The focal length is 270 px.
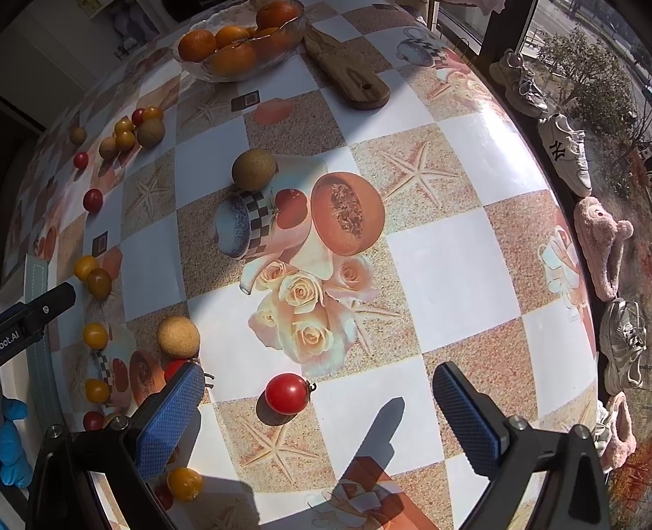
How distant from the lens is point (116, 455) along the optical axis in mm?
42

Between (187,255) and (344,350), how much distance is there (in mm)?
115

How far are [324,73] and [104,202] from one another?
9.08 inches

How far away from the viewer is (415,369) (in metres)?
0.13

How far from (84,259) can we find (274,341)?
0.594 ft

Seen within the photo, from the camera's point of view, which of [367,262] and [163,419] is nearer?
[163,419]

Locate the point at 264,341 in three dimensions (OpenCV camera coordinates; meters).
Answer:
(-0.034, 0.042, 0.143)

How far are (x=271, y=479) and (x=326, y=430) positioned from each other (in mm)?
50

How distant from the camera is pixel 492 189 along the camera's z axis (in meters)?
0.14

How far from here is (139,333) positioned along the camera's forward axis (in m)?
0.15

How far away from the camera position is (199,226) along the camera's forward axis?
165mm

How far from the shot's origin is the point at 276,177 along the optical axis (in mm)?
165

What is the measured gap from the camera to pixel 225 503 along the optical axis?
0.12m

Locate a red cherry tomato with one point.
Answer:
(287, 393)

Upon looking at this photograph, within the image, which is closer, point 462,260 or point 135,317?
point 462,260

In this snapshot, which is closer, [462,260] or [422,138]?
[462,260]

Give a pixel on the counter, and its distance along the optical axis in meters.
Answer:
(456,260), 0.137 meters

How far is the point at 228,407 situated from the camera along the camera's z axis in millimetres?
136

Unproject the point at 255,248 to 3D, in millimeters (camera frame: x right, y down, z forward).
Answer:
(-41, -10, 156)
